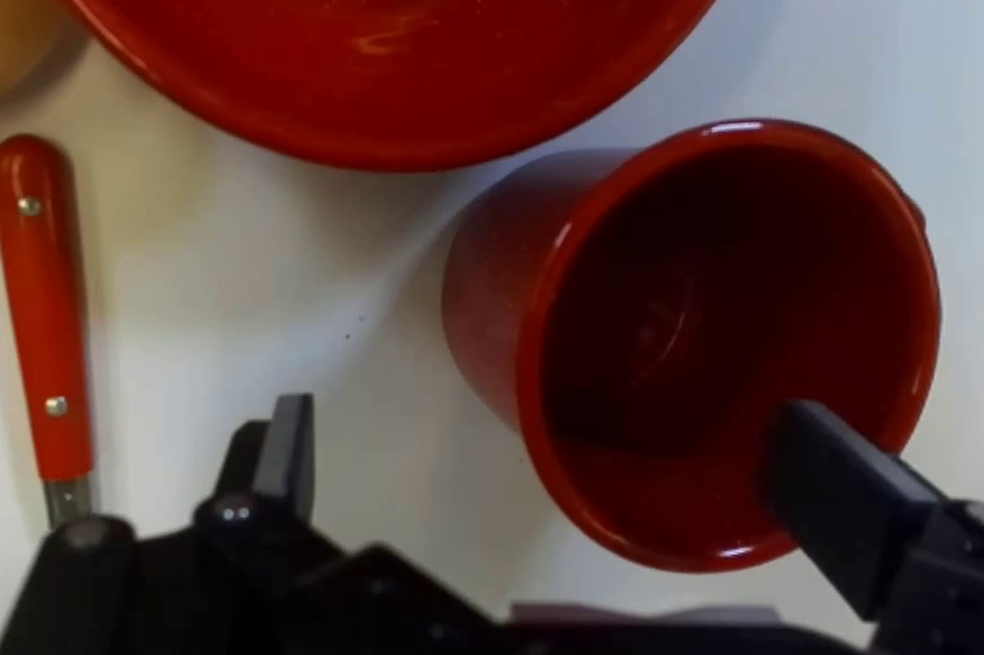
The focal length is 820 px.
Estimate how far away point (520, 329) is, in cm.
15.0
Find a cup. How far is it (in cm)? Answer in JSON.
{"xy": [690, 278], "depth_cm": 23.3}
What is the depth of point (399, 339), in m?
0.237
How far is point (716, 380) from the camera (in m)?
0.221
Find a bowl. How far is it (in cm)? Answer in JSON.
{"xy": [396, 48], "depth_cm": 21.1}
